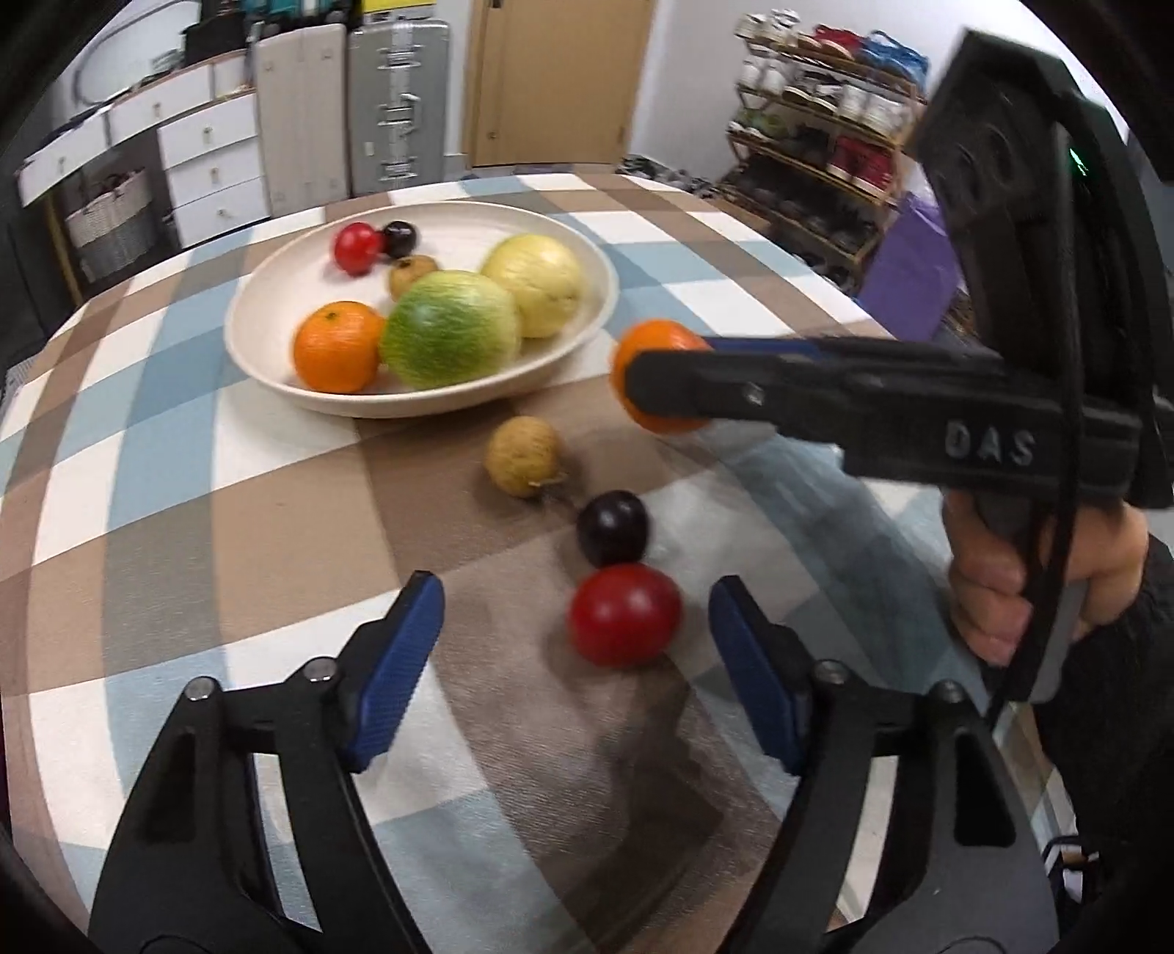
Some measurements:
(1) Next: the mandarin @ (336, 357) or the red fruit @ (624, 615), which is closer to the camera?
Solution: The red fruit.
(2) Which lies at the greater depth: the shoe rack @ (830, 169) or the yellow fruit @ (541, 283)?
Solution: The shoe rack.
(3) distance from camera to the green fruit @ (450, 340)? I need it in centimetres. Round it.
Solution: 19 centimetres.
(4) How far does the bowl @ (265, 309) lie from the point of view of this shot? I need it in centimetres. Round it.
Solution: 24 centimetres.
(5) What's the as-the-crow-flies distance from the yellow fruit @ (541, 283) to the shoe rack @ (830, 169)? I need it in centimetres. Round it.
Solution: 185 centimetres.
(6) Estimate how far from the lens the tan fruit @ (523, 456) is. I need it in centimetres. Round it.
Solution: 18 centimetres.
